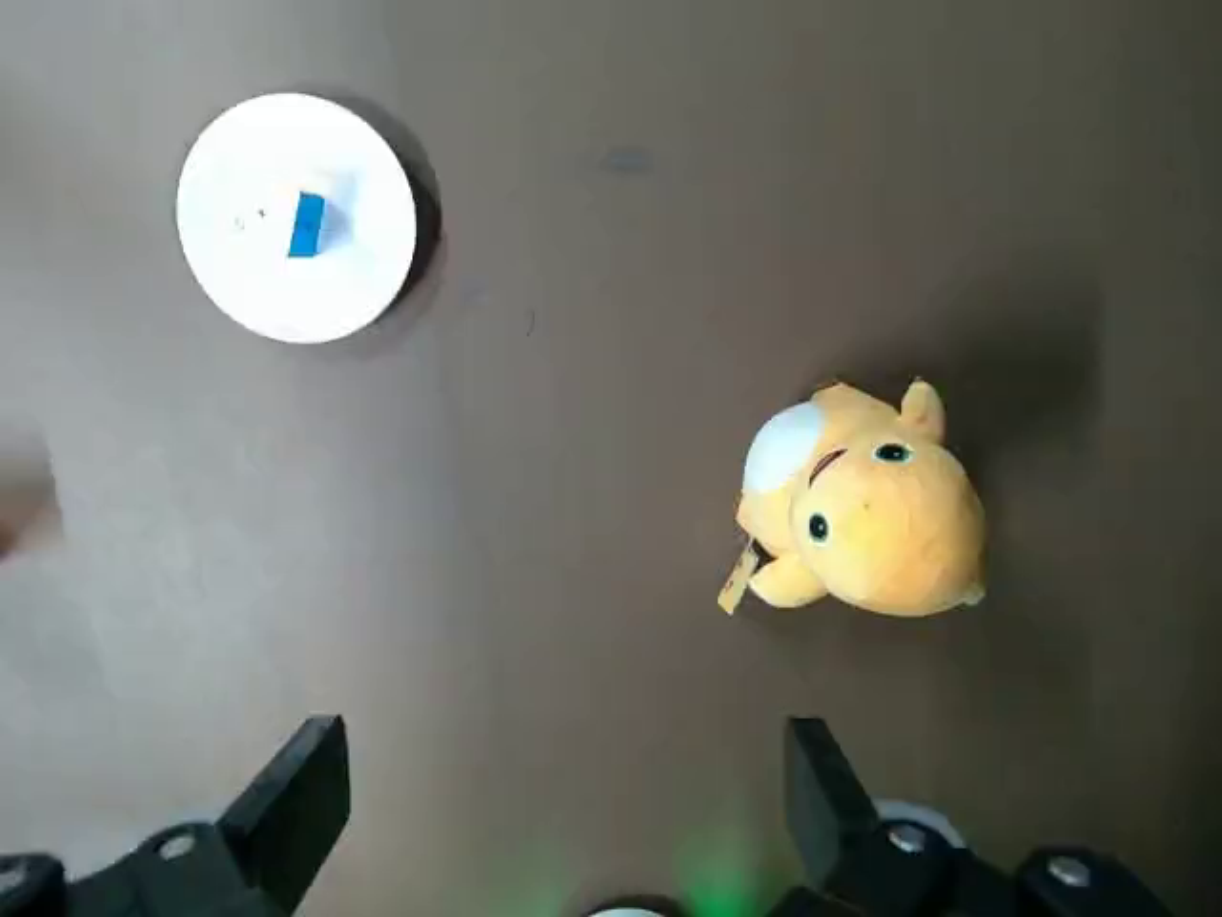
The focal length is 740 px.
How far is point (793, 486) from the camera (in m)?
0.493
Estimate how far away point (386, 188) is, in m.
0.568
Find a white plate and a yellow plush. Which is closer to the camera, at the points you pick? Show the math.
White plate: at (281, 144), depth ≈ 56.6 cm
Yellow plush: at (860, 511), depth ≈ 41.3 cm
Depths: 41.3 < 56.6
Closer: yellow plush
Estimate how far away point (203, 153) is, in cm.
56.4
